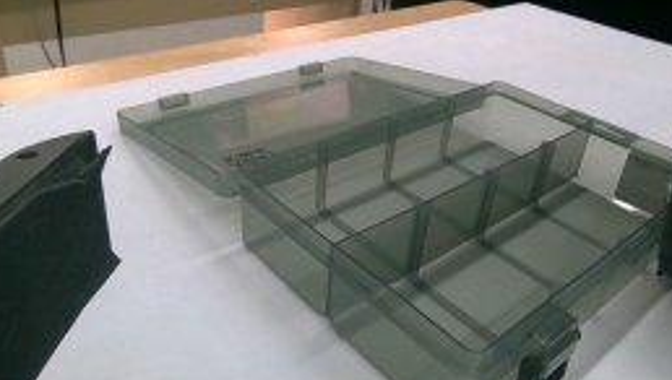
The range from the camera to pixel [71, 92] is 0.398 meters.
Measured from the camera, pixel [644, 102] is 0.448 meters away.
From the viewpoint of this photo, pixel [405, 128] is 0.317 meters away.
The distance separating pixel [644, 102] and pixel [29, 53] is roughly 1.491 meters.
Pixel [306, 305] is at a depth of 0.238 meters.
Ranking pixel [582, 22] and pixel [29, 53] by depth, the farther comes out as pixel [29, 53].
